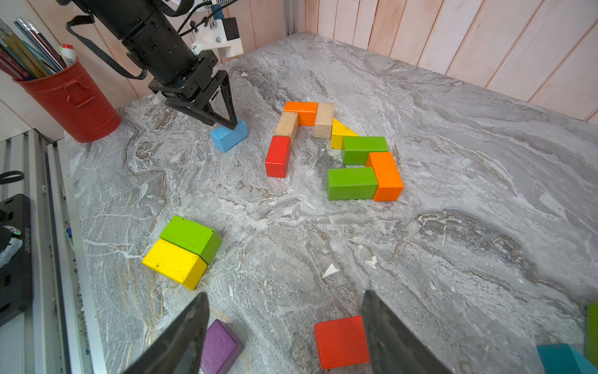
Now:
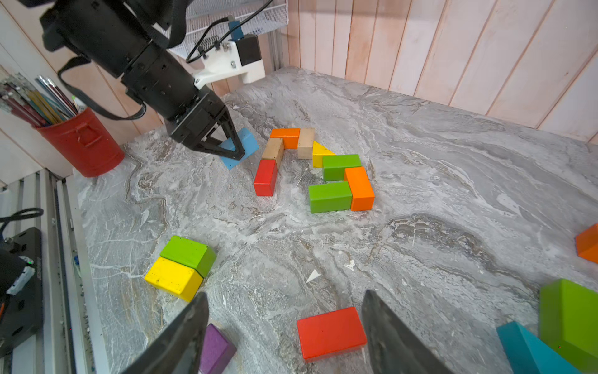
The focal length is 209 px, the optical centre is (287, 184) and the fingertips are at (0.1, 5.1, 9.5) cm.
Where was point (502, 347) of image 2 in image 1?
[542, 368]
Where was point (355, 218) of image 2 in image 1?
[378, 209]
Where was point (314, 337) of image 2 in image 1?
[333, 344]
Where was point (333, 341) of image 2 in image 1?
[355, 351]
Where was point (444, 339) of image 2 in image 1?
[478, 353]
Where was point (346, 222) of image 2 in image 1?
[367, 213]
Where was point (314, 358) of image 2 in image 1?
[333, 367]
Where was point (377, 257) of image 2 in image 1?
[402, 255]
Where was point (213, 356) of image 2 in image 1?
[220, 358]
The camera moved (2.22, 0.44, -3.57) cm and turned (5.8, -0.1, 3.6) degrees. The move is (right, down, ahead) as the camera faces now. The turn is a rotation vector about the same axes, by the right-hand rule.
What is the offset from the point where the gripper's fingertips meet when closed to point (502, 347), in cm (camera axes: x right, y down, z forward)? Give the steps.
Match in image 1: (542, 368)
Lens distortion: small
Without the rotation = (542, 368) rotated by (-5.8, 0.1, -3.6) degrees = (581, 391)
Disparity in x = 581 - 502 = 79 px
Pixels from centre = 581 - 287 = 294 px
Depth = (focal length × move right - pixels from centre × move ahead) / disparity = (209 × 2.22 - 294 × (-3.57)) / 79 = (463.98 - (-1049.58)) / 79 = 1513.56 / 79 = 19.2 cm
Right of the camera ≈ 19.8 cm
Down from the camera ≈ 14.0 cm
From the fingertips = (right, down, depth) - fingertips = (19.8, 14.0, 19.2) - (0.1, 5.1, 9.5) = (19.7, 8.9, 9.7) cm
Between the fingers? no
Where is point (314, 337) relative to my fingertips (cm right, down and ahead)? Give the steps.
Match in image 1: (333, 344)
Lens distortion: small
Without the rotation = (333, 344) rotated by (-5.8, 0.1, -3.6) degrees = (349, 377)
Disparity in y = 377 - 337 = 40 px
Pixels from centre = 377 - 184 = 193 px
Depth = (focal length × move down - pixels from centre × move ahead) / disparity = (209 × 0.44 - 193 × (-3.57)) / 40 = (91.96 - (-689.01)) / 40 = 780.97 / 40 = 19.5 cm
Right of the camera ≈ 2.6 cm
Down from the camera ≈ 13.3 cm
From the fingertips = (right, down, depth) - fingertips = (2.6, 13.3, 19.5) - (0.1, 5.1, 9.5) = (2.5, 8.2, 10.0) cm
Between the fingers? no
